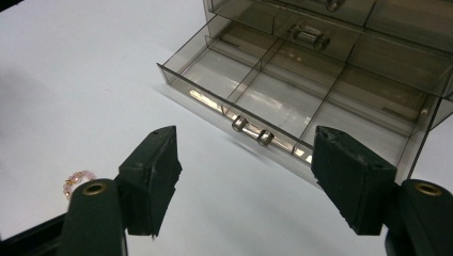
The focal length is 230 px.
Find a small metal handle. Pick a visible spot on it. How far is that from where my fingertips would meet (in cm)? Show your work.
Where the fingertips would meet: pixel (244, 141), depth ≈ 11.2 cm
Small metal handle: pixel (309, 34), depth ≈ 19.1 cm
Forward = object depth - fingertip depth = 19.1 - 11.2 = 7.9 cm
Right of the fingertips ≈ 6.0 cm
Down from the fingertips ≈ -8.4 cm
Straight-line distance = √(forward² + right² + down²) = √(7.9² + 6.0² + (-8.4)²) = 13.0 cm
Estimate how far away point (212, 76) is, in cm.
25.0
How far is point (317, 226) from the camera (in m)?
0.165
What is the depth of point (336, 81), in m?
0.228
